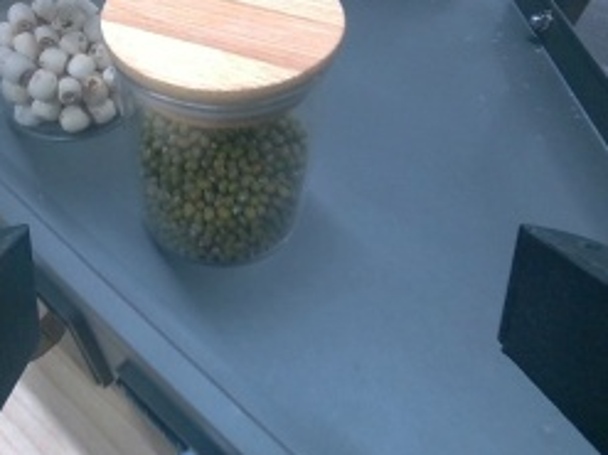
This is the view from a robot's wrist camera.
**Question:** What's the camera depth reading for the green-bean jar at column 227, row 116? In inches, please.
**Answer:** 5.5 in

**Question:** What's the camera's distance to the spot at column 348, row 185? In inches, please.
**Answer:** 8.8 in

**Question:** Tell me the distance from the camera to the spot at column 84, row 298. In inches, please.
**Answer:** 6.3 in

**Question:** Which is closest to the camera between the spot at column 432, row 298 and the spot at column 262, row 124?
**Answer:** the spot at column 262, row 124

